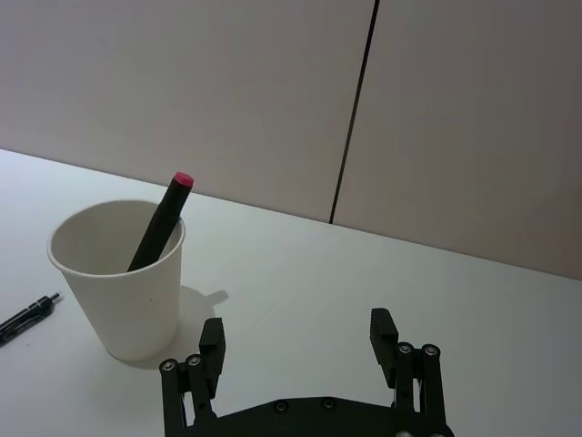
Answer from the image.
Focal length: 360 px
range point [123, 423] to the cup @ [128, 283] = 0.114 metres
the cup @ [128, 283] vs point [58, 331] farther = point [58, 331]
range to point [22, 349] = 0.307 metres
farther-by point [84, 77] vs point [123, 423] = 0.182 metres
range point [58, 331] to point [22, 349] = 0.028 metres
